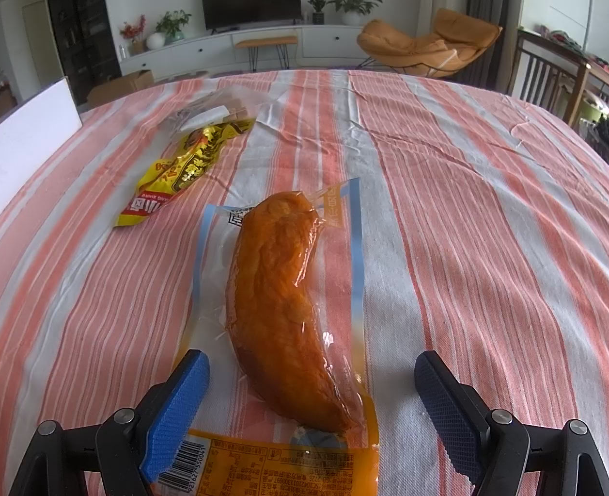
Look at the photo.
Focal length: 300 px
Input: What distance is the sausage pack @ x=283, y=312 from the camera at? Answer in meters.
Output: 0.104 meters.
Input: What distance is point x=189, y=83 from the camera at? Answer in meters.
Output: 0.393 meters.
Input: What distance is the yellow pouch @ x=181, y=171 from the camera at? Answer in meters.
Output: 0.189 meters.
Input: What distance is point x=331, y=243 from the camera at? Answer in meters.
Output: 0.155 meters.
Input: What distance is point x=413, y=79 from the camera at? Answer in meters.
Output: 0.380 meters.
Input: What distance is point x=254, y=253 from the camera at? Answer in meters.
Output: 0.122 meters.
